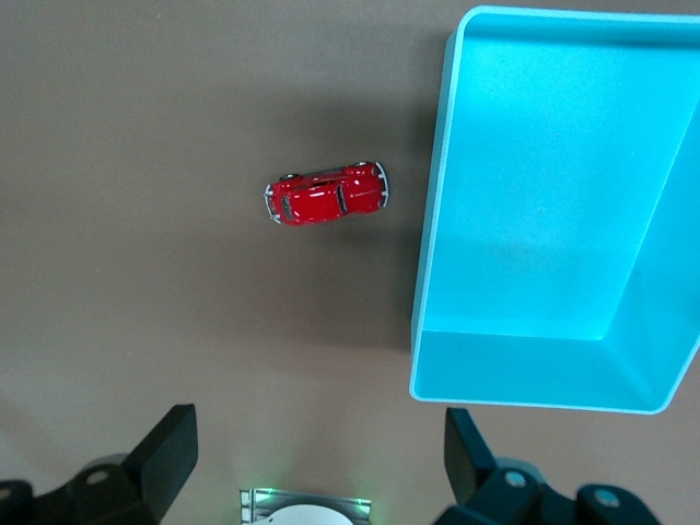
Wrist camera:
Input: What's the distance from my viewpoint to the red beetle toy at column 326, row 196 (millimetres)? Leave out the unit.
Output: 380
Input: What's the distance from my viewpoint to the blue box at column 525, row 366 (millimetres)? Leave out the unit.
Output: 433
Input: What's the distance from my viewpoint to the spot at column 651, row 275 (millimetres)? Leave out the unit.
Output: 404
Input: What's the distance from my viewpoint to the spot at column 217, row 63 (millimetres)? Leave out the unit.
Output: 366
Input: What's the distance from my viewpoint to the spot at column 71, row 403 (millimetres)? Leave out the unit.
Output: 550
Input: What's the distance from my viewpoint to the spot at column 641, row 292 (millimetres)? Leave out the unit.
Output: 416
